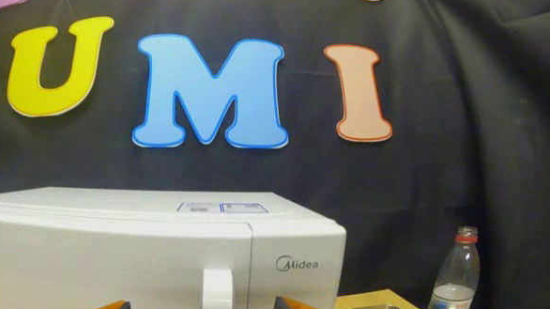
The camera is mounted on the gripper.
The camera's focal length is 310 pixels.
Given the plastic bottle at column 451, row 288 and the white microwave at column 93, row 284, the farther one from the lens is the plastic bottle.
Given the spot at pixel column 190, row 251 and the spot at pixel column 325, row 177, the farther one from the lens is the spot at pixel column 325, row 177.
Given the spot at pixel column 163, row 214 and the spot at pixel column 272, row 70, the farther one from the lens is the spot at pixel column 272, row 70.
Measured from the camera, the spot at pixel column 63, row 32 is 60 cm away.
